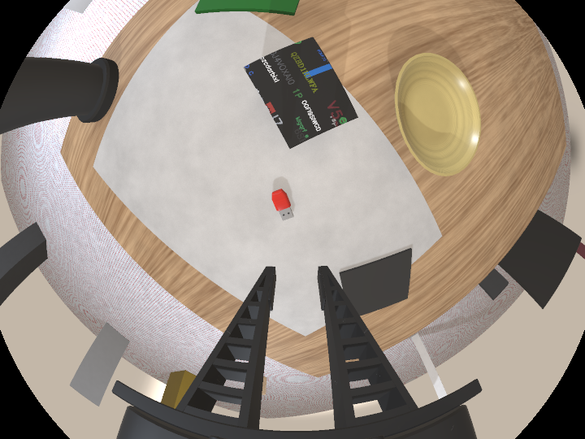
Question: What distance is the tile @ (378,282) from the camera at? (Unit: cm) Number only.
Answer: 24.3

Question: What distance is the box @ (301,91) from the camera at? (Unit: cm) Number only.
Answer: 10.2

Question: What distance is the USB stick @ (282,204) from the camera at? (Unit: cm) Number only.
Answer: 18.9

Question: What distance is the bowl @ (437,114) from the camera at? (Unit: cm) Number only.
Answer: 15.3

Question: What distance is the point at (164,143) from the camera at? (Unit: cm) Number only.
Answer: 16.6

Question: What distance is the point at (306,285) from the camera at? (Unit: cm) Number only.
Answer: 24.4

